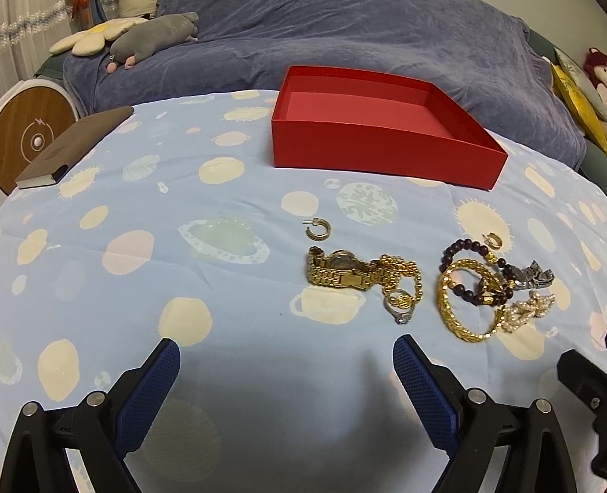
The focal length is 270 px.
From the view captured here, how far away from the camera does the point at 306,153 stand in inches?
9.26

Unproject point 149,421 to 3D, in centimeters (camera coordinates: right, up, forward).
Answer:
(-5.3, -6.0, 6.9)

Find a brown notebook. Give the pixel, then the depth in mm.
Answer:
(75, 146), 285 mm

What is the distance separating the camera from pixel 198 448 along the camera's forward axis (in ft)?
0.325

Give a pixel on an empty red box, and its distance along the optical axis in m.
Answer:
(382,146), 0.224 m

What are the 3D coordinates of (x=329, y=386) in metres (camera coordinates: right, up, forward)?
(0.014, -0.071, 0.126)

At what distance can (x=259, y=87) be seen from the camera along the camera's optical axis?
752 mm

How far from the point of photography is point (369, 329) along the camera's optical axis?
0.148 metres

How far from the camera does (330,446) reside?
105 millimetres

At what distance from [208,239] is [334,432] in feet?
0.492

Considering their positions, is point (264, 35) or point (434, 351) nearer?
point (434, 351)

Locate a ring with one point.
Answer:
[400, 304]

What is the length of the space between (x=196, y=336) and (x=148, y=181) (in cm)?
17.8

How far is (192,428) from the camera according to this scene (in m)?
0.106

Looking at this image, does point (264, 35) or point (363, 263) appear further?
point (264, 35)

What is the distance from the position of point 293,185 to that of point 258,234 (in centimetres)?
6.3

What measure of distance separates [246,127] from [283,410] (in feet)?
0.987

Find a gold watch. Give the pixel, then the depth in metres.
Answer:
(337, 269), 0.163 metres

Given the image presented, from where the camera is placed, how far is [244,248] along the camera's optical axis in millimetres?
184

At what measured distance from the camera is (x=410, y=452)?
0.101m

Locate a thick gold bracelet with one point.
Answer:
(459,318)
